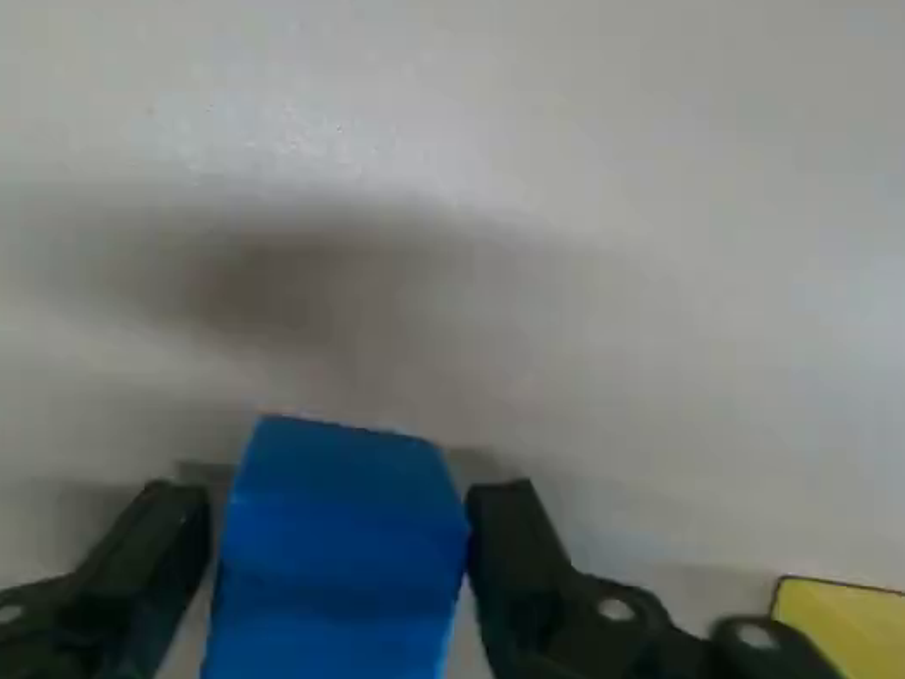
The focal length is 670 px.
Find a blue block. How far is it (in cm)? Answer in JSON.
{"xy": [346, 533], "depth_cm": 12.9}
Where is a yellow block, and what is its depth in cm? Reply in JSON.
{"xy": [873, 631], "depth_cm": 17.1}
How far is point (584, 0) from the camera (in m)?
0.167
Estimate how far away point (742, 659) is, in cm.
8.4
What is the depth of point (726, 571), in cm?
19.0
